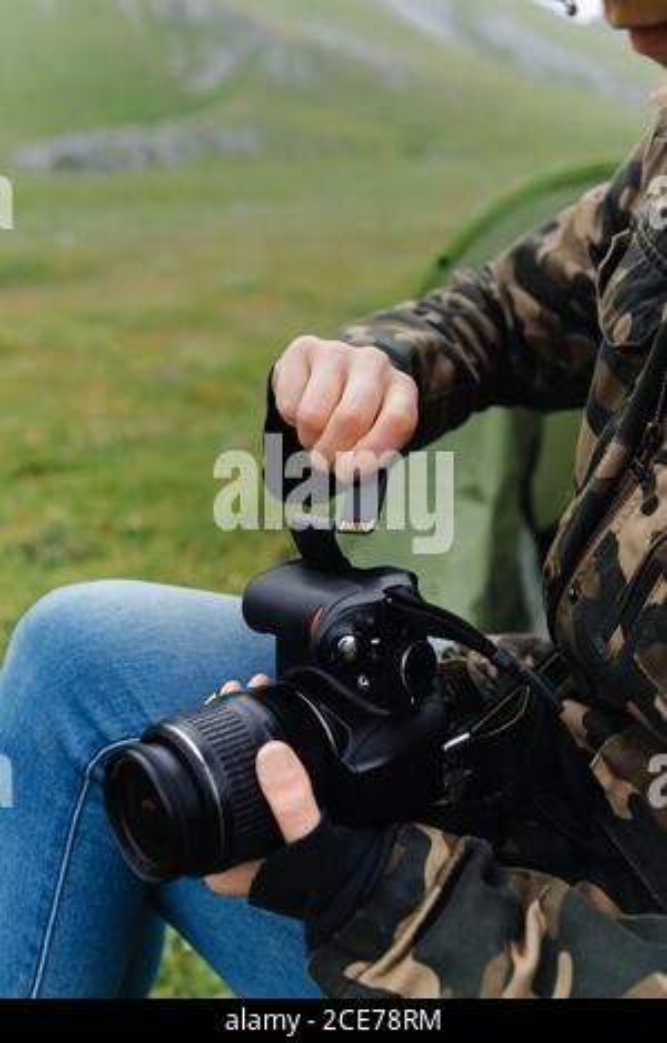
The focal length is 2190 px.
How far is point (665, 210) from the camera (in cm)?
104.5
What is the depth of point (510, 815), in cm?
101.8
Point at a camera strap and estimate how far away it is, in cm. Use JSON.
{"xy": [470, 641], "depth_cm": 97.4}
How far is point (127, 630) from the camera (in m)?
1.08
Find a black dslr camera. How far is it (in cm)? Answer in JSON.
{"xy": [327, 723], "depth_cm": 93.5}
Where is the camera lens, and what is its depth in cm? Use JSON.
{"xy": [205, 786], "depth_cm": 89.0}
